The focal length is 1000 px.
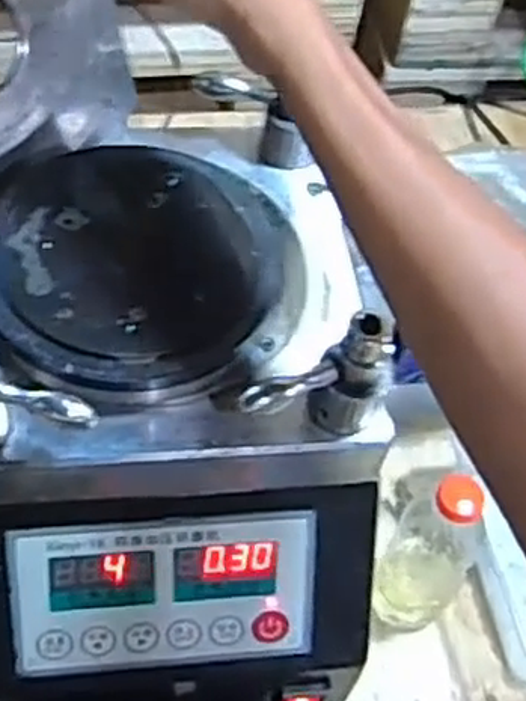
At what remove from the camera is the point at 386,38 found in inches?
41.63

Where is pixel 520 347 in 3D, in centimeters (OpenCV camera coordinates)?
(8.6, -0.1, 33.7)

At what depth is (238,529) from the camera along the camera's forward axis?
0.509 m

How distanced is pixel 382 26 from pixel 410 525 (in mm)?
614

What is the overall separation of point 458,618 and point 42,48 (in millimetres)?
451

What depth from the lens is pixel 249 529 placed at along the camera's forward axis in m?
0.508

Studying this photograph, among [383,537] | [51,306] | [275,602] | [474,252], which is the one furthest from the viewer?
[383,537]

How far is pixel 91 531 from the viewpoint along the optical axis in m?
0.491

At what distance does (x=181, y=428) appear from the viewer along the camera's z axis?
46.6 cm

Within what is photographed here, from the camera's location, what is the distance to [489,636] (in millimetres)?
675

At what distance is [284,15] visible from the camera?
15.14 inches

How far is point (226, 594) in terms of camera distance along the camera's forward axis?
0.520 m

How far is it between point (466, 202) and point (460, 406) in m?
0.073

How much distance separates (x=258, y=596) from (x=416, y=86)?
0.704 metres

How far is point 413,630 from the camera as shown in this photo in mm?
673

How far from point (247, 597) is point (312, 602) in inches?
1.34

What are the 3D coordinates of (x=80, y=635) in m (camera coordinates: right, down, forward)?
(-0.093, 0.145, 0.512)

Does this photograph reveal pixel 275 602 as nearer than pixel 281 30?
No

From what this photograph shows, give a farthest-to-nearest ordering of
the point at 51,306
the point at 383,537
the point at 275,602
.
the point at 383,537
the point at 275,602
the point at 51,306

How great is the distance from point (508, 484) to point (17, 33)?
1.072 ft

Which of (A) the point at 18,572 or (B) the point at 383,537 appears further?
(B) the point at 383,537

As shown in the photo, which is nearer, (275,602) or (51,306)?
(51,306)

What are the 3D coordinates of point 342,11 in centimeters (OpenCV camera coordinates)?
(8.2, -35.0, 101.7)
